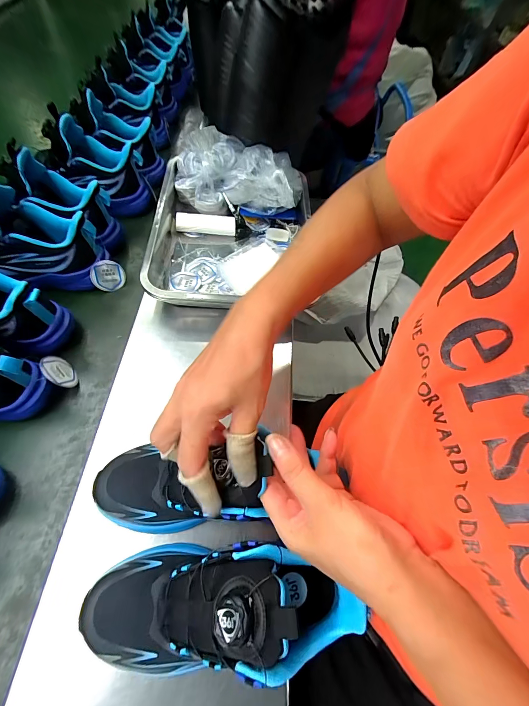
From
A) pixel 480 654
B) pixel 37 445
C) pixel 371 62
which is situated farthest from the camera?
pixel 371 62

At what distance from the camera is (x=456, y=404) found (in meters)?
0.161

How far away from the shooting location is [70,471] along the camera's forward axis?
354 millimetres

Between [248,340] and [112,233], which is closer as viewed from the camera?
[248,340]

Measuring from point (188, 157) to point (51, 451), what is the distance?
20.92 inches

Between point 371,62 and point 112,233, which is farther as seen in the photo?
point 371,62

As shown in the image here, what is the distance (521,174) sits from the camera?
155mm

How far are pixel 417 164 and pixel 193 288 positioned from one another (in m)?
0.346

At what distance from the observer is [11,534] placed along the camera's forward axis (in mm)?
321

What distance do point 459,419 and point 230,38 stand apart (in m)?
0.739

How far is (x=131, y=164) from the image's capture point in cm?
58.2

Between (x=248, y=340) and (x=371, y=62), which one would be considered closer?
(x=248, y=340)

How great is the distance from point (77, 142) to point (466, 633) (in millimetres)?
794

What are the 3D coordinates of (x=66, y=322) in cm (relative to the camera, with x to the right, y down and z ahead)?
(-27.2, -4.1, 41.3)

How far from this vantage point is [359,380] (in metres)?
1.070

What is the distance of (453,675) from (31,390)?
0.440 meters

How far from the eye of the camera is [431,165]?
0.204 m

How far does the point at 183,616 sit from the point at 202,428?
149 mm

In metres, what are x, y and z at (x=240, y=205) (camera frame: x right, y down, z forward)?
(-0.044, -0.272, 0.556)

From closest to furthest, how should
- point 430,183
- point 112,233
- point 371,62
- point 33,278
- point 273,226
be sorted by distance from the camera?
point 430,183, point 33,278, point 112,233, point 273,226, point 371,62

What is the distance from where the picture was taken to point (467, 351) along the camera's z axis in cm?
15.0

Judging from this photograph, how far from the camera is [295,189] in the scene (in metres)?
0.556

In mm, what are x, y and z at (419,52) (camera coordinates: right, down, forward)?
(720, -1396, 1395)
